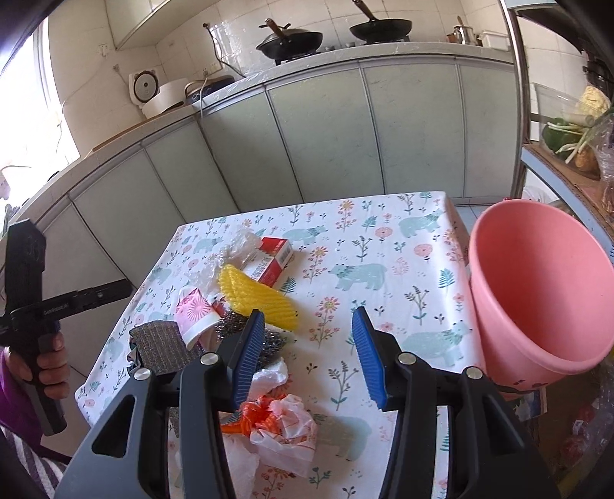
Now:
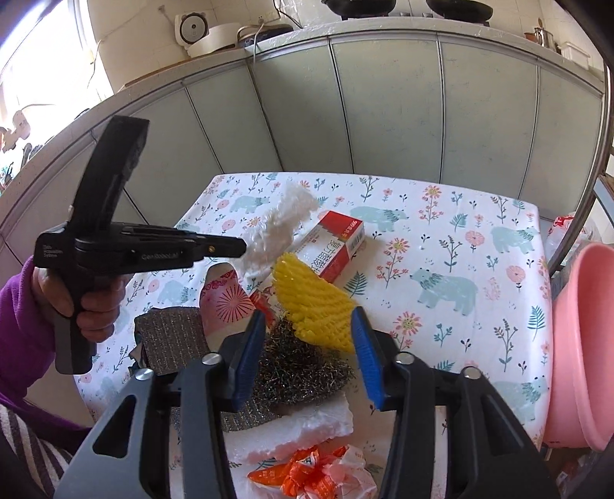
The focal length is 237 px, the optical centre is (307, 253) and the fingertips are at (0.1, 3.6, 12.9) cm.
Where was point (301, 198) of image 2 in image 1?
[249, 238]
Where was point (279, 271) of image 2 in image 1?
[227, 283]
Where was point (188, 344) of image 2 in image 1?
[170, 345]
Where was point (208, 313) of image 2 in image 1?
[182, 320]
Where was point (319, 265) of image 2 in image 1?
[256, 275]
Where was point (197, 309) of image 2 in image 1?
[174, 322]
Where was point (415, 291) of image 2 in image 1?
[333, 281]
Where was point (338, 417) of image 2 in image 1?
[274, 369]
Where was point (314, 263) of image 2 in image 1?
[253, 274]
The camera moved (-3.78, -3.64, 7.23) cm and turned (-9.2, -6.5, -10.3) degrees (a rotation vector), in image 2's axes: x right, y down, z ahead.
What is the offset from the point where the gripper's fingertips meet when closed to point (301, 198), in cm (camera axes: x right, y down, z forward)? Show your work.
Match in image 1: (249, 238)
Lens distortion: too large to triangulate
Estimated depth ≈ 21.6 cm
Right of the camera = (x − centre x) × depth ÷ focal length = (301 − 307) × 21.6 ÷ 237 = -0.5 cm
Down from the camera = (y − centre y) × depth ÷ focal length = (198 − 253) × 21.6 ÷ 237 = -5.0 cm
Offset = (right, down, depth) − fingertips = (-0.5, -5.0, 21.6) − (0.1, 3.6, 12.9) = (-0.6, -8.6, 8.7) cm
Would the fingertips close on that exact spot? no
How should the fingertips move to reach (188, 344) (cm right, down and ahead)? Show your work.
Match in image 1: (170, 345)
Lens distortion: significant, but it mostly cancels in the depth
Corrected for the turn = (170, 345) rotated by (9.2, 6.5, 10.3) degrees = (199, 279)
Parallax in y = 279 − 344 = -65 px
Pixels from centre = 279 − 253 = 26 px
Depth = (focal length × move down − pixels from centre × move ahead) ÷ parallax = (237 × (-3.64) − 26 × 7.23) ÷ (-65) = (-862.68 − 187.98) ÷ (-65) = -1050.66 ÷ (-65) = 16.2 cm
Right of the camera ≈ -9.5 cm
Down from the camera ≈ 7.3 cm
Offset = (right, down, depth) − fingertips = (-9.5, 7.3, 16.2) − (0.1, 3.6, 12.9) = (-9.6, 3.7, 3.3) cm
Would the fingertips close on that exact spot? no
